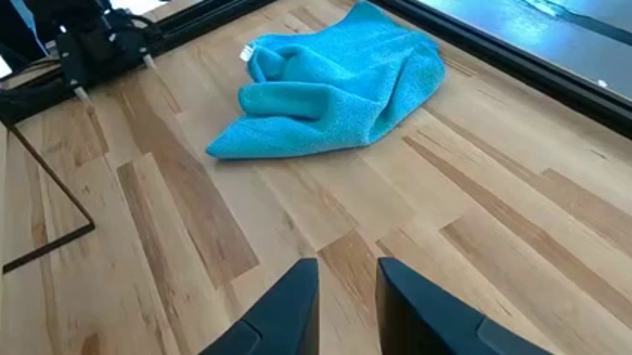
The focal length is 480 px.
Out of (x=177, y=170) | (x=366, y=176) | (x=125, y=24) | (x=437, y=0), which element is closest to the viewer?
(x=366, y=176)

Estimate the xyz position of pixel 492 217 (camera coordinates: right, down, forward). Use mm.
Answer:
(143, 33, 391)

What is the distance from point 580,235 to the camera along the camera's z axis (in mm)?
363

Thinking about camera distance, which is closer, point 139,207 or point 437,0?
point 139,207

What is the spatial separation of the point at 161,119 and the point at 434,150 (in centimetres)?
34.0

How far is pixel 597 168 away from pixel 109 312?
1.404 ft

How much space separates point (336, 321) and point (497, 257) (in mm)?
130

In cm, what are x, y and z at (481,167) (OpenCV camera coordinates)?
(14.6, -0.9, 43.2)

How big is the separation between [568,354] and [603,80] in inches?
70.32

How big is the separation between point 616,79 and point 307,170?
1.733m

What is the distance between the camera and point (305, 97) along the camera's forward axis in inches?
19.77

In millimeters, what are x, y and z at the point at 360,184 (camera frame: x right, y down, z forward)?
(41, 7, 449)

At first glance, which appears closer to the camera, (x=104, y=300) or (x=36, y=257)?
(x=104, y=300)

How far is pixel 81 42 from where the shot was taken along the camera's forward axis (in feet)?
2.236

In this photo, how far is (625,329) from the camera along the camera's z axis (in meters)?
0.308

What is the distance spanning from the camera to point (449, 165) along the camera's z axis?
441 millimetres

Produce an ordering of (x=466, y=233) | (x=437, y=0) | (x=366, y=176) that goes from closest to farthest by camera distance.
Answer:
(x=466, y=233) < (x=366, y=176) < (x=437, y=0)

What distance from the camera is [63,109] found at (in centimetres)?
67.8

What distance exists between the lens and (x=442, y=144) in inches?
18.19

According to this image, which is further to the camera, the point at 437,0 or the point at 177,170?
the point at 437,0

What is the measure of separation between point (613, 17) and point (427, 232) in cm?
212.2

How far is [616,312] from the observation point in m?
0.317

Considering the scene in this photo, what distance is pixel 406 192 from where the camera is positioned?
1.408ft
